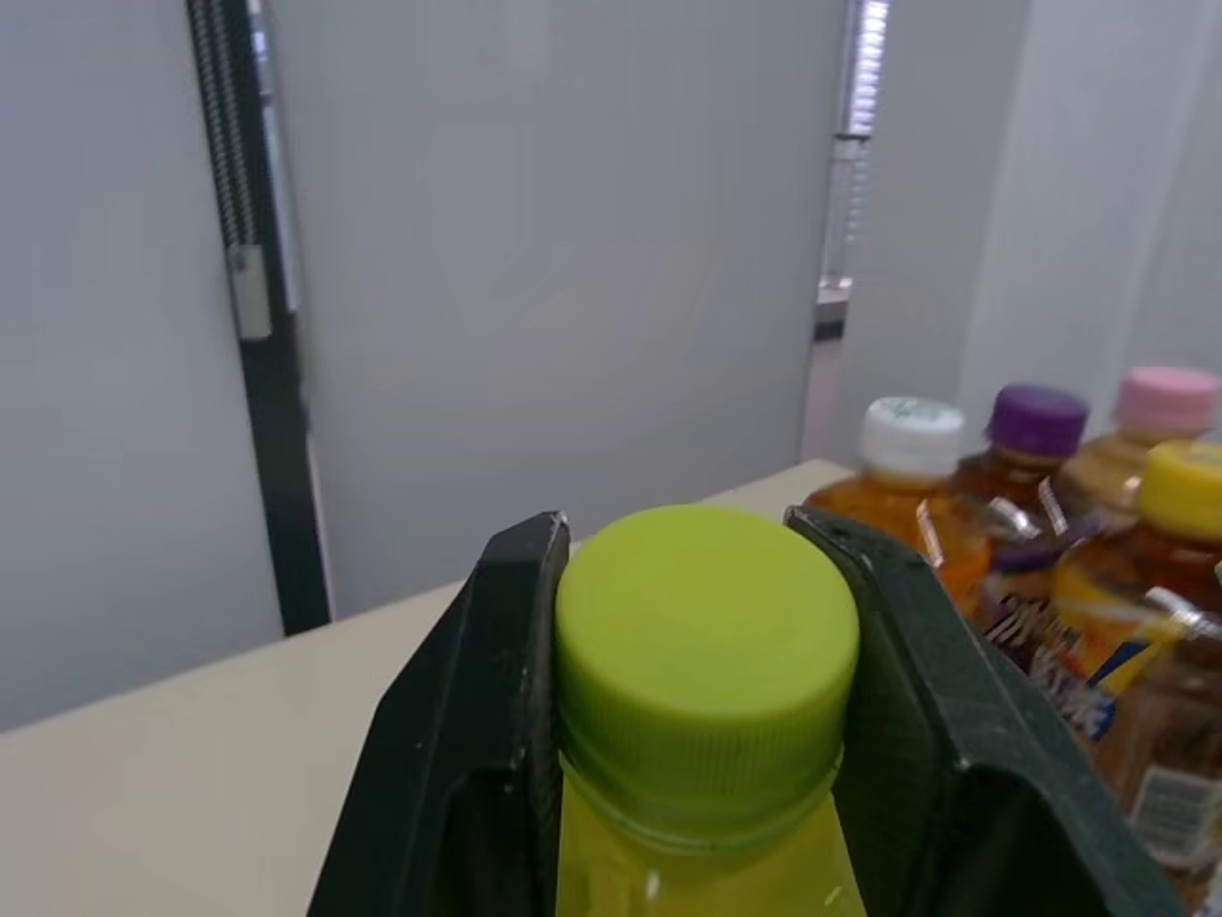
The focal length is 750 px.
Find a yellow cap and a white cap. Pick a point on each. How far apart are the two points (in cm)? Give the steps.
Yellow cap: pixel (1180, 486), depth ≈ 19.3 cm
White cap: pixel (909, 434), depth ≈ 21.1 cm
Gap in the image plane ≈ 6.6 cm
Depth gap = 21.1 - 19.3 = 1.8 cm
Total distance = √(gap in the image plane² + depth gap²) = √(6.6² + 1.8²) = 6.8 cm
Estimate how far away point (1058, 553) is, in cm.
24.8
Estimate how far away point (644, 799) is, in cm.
7.2
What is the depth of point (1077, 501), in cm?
25.9
